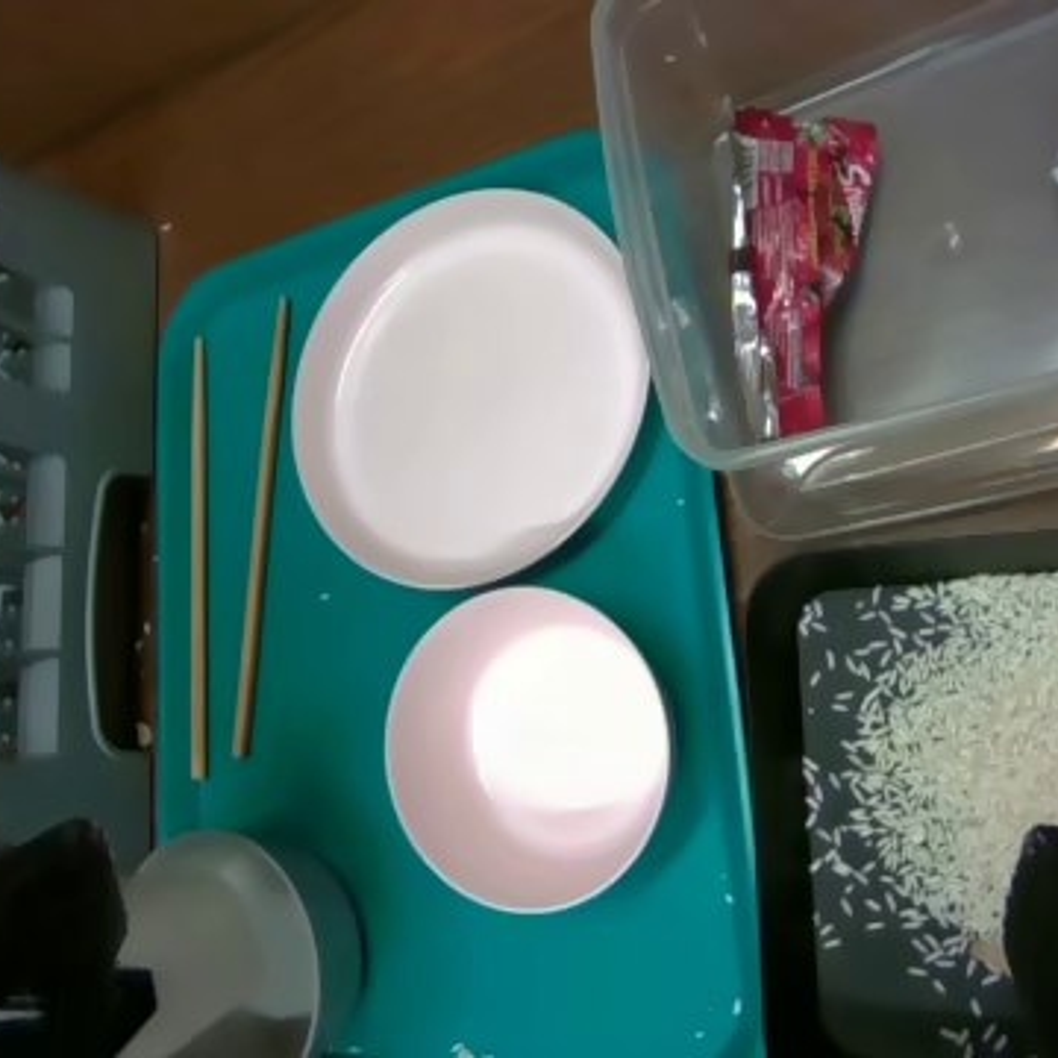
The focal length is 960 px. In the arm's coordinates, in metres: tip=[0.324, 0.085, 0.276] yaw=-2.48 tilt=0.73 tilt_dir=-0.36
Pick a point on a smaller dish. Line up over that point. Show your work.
Smaller dish: pixel (524, 730)
Spot straight below the gripper: (885, 746)
Gap right in the picture ≈ -0.142 m
Gap up in the picture ≈ 0.003 m
Picture right, in the arm's axes = (cos(yaw), sin(yaw)) = (cos(-2.48), sin(-2.48)) = (-0.789, -0.614)
Picture up, in the arm's axes = (-sin(yaw), cos(yaw)) = (0.614, -0.789)
Move = gap right · picture right + gap up · picture up = -0.142 · (-0.789, -0.614) + 0.003 · (0.614, -0.789) = (0.114, 0.085) m
New position = tip + move = (0.324, 0.085) + (0.114, 0.085) = (0.438, 0.170) m
Length of the move = √(0.114² + 0.085²) = 0.142 m
Lined up before the move (within 0.02 m)? 0.142 ≥ 0.02, so no
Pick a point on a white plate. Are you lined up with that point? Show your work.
White plate: pixel (471, 362)
Spot straight below the gripper: (885, 746)
Gap right in the picture ≈ -0.177 m
Gap up in the picture ≈ 0.171 m
Picture right, in the arm's axes = (cos(yaw), sin(yaw)) = (cos(-2.48), sin(-2.48)) = (-0.789, -0.614)
Picture up, in the arm's axes = (-sin(yaw), cos(yaw)) = (0.614, -0.789)
Move = gap right · picture right + gap up · picture up = -0.177 · (-0.789, -0.614) + 0.171 · (0.614, -0.789) = (0.245, -0.026) m
New position = tip + move = (0.324, 0.085) + (0.245, -0.026) = (0.569, 0.059) m
Length of the move = √(0.245² + (-0.026)²) = 0.246 m
Lined up (within 0.02 m)? 0.246 ≥ 0.02, so no
